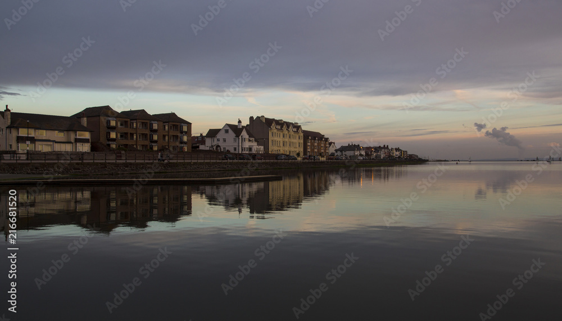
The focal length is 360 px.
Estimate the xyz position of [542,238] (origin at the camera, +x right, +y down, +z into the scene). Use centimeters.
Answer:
(922, 275, 1289)

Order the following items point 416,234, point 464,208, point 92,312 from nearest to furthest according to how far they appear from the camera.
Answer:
point 92,312 < point 416,234 < point 464,208

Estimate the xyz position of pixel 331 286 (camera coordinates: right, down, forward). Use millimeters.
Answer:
(1106, 2762, 8023)

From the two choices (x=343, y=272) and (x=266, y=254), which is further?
(x=266, y=254)

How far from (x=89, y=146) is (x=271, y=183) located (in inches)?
2213

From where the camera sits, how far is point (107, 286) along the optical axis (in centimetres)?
781

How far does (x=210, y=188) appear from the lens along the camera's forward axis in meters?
31.6

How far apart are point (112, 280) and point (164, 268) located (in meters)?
1.27

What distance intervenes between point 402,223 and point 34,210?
685 inches

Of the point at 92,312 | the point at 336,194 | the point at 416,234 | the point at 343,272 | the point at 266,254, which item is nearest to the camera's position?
the point at 92,312

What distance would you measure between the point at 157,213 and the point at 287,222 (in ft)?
21.2

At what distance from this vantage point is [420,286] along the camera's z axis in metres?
8.02

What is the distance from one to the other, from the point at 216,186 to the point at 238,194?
6.35 meters

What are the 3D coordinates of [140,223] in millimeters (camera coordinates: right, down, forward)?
(-5696, 2568, 14820)

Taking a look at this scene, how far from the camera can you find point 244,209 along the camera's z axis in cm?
1944

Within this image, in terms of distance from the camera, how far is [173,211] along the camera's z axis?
720 inches

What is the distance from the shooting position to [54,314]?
661cm

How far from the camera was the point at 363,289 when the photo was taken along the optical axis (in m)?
7.80

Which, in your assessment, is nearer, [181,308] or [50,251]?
[181,308]

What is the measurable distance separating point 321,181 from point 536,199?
74.9 feet

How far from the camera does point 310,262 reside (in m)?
9.65

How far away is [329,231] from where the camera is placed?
13.7 meters

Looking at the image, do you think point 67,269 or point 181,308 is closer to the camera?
point 181,308
